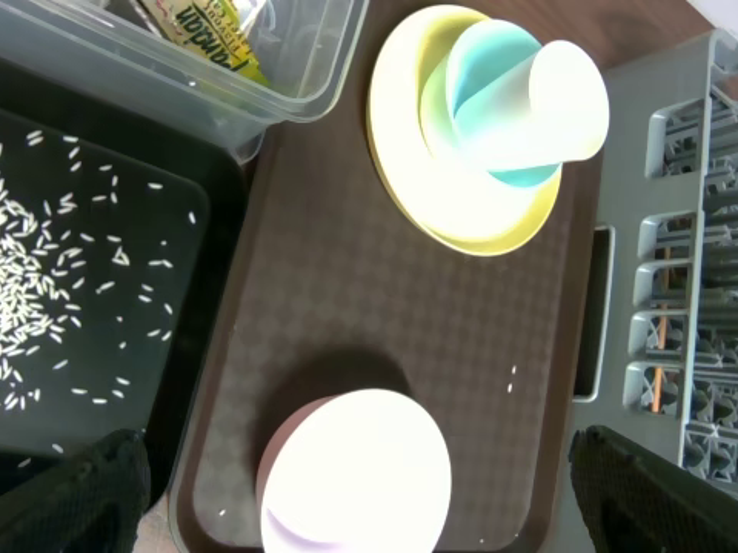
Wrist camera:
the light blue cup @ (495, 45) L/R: right
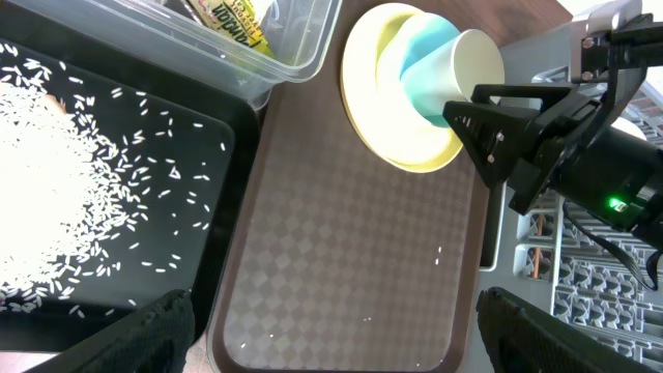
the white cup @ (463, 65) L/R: right
